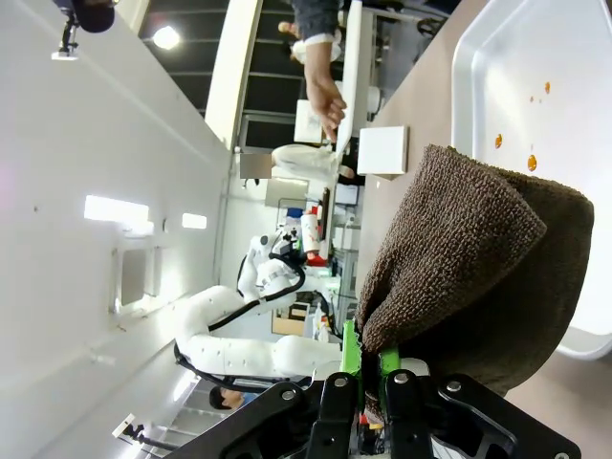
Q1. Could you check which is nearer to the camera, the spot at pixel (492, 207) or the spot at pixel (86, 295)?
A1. Pretty sure it's the spot at pixel (492, 207).

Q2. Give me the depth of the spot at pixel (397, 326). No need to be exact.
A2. That's 0.1 m.

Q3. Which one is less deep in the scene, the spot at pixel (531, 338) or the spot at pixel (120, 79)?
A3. Going with the spot at pixel (531, 338).

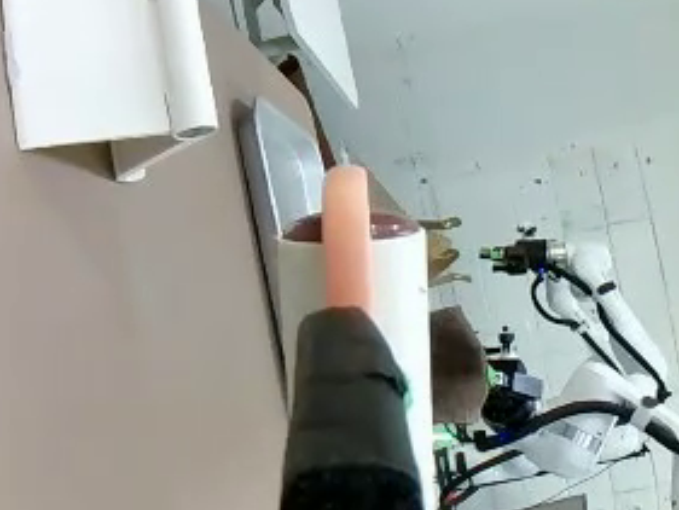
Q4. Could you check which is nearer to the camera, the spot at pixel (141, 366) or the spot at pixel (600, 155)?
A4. Pretty sure it's the spot at pixel (141, 366).

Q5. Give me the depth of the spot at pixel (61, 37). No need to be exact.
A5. That's 0.5 m.

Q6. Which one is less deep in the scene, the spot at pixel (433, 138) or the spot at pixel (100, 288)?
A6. Going with the spot at pixel (100, 288).

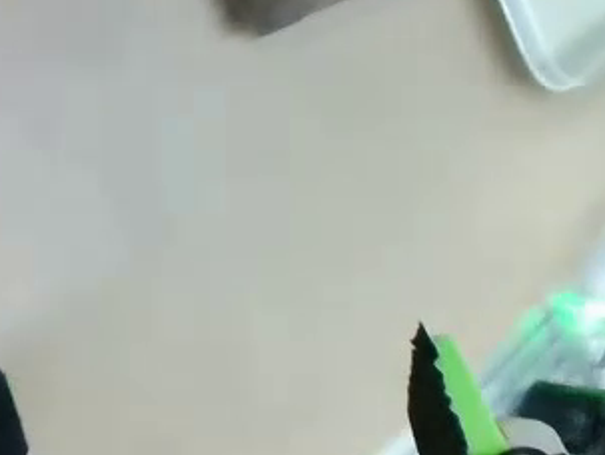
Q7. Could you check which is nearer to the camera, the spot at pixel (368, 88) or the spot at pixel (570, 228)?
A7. Pretty sure it's the spot at pixel (368, 88).

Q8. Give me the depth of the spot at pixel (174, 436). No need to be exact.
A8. That's 0.4 m.

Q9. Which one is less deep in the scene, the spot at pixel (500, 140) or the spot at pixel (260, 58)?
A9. Going with the spot at pixel (260, 58).

